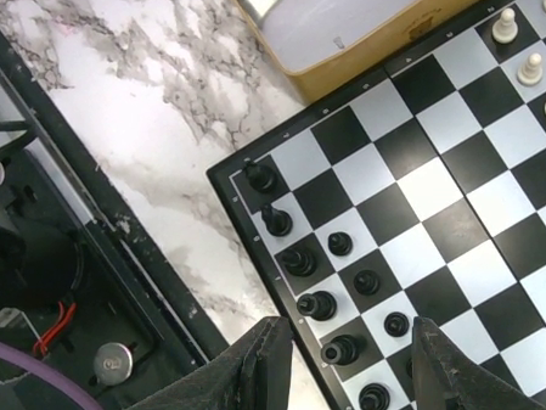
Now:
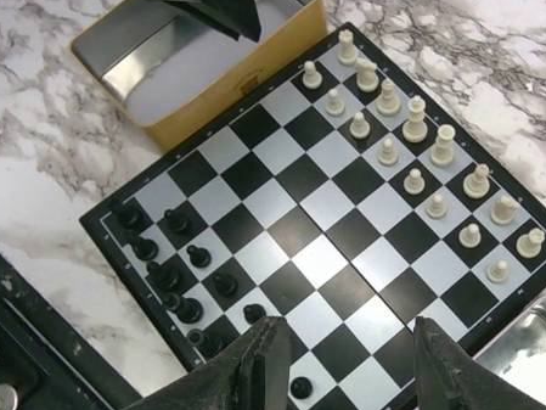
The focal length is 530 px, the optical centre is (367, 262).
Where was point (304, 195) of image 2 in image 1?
[474, 185]
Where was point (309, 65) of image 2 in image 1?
[507, 13]
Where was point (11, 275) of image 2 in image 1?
[130, 217]
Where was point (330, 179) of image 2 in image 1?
[509, 170]
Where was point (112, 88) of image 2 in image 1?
[250, 7]
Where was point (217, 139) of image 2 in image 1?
[374, 94]
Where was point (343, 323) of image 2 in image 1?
[499, 353]
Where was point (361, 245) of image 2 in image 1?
[536, 262]
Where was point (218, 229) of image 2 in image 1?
[364, 211]
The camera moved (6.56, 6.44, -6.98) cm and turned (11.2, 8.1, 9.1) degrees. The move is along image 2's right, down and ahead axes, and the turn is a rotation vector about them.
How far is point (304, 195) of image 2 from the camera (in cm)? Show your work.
Match in image 1: (474, 185)
Lens distortion: small
Corrected for the turn = (474, 185) rotated by (-11.2, -8.1, -9.1) degrees = (392, 280)
Parallax in x = 392 − 304 = 88 px
Pixels from centre = 392 − 367 = 25 px
Depth = (focal length × move right − pixels from centre × move ahead) / parallax = (530 × 6.56 − 25 × (-6.98)) / 88 = (3476.8 − (-174.5)) / 88 = 3651.3 / 88 = 41.5 cm
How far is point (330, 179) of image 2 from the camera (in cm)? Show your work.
Match in image 1: (509, 170)
Lens distortion: small
Corrected for the turn = (509, 170) rotated by (-11.2, -8.1, -9.1) degrees = (422, 261)
Parallax in x = 422 − 330 = 92 px
Pixels from centre = 422 − 367 = 55 px
Depth = (focal length × move right − pixels from centre × move ahead) / parallax = (530 × 6.56 − 55 × (-6.98)) / 92 = (3476.8 − (-383.9)) / 92 = 3860.7 / 92 = 42.0 cm
